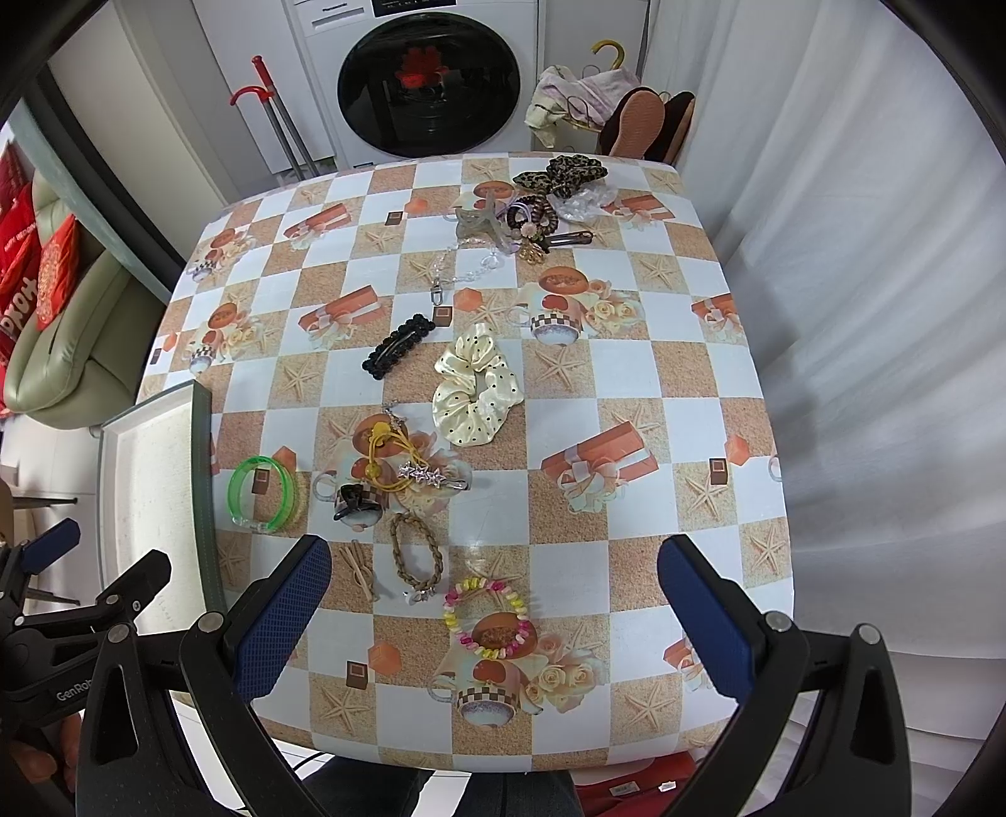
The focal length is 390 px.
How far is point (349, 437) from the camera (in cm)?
34.4
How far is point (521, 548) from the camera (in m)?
0.31
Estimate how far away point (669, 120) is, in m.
0.56
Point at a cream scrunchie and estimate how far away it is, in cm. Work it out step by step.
Location: (466, 418)
Endpoints: (447, 351), (494, 434)
Size in the image = sqrt((494 - 447)^2 + (434 - 351)^2) = 95 px
True size ≈ 8.3 cm
Depth = focal length * true size / size in the image = 390 * 8.3 / 95 = 34.1 cm
